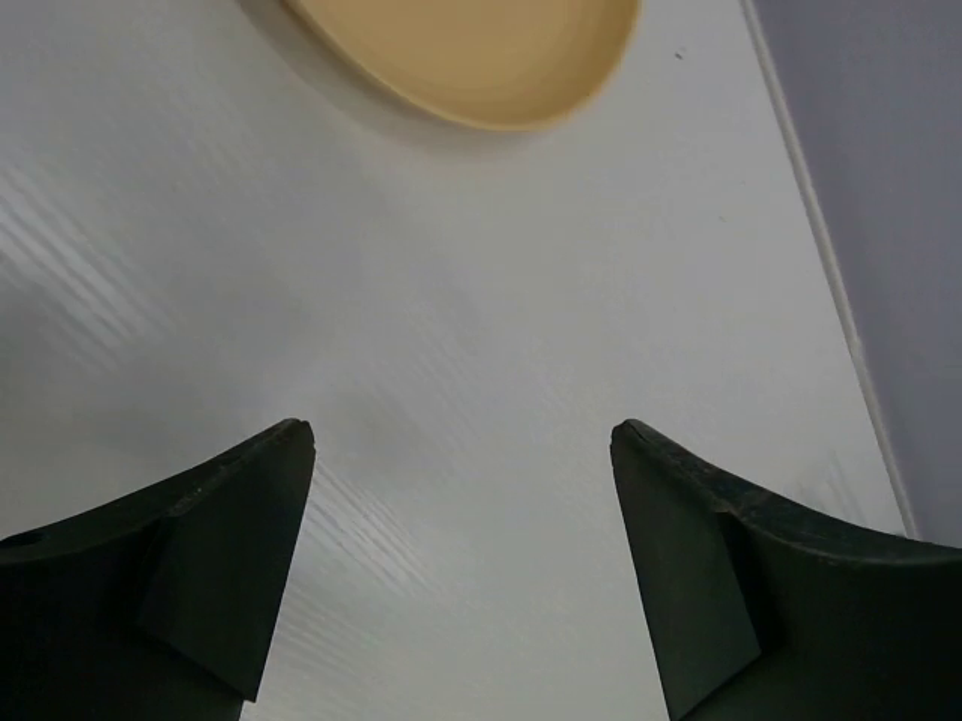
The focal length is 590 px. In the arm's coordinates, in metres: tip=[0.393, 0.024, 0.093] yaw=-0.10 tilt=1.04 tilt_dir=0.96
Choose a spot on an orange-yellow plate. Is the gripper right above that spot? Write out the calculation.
Orange-yellow plate: at (486, 63)
Where the gripper would land: (326, 409)
Gap right in the picture ≈ 0.066 m
Gap up in the picture ≈ 0.138 m
Picture right, in the arm's axes = (cos(yaw), sin(yaw)) = (cos(-0.10), sin(-0.10)) = (0.995, -0.100)
Picture up, in the arm's axes = (-sin(yaw), cos(yaw)) = (0.100, 0.995)
Move = gap right × picture right + gap up × picture up = 0.066 × (0.995, -0.100) + 0.138 × (0.100, 0.995) = (0.079, 0.131) m
Target = tip + move = (0.393, 0.024) + (0.079, 0.131) = (0.472, 0.155) m
Distance to move = √(0.079² + 0.131²) = 0.153 m
Lined up (within 0.02 m)? 0.153 ≥ 0.02, so no
